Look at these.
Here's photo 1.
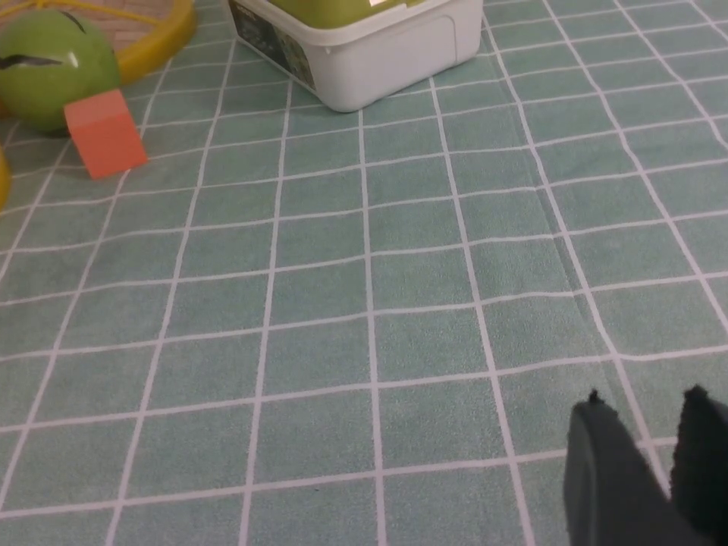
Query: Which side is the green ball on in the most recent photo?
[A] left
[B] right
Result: A
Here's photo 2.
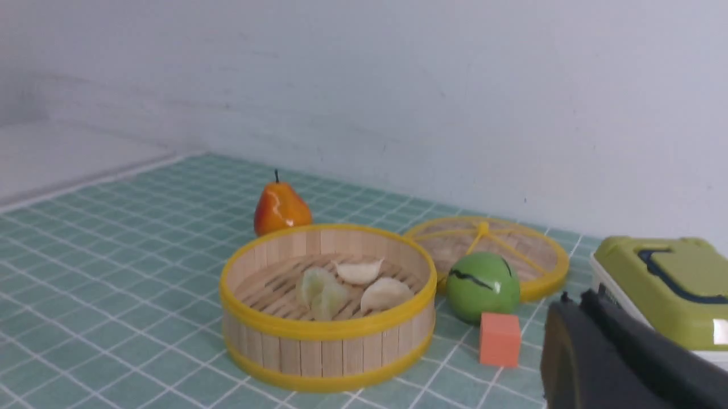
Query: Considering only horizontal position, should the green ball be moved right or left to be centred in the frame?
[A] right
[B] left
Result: B
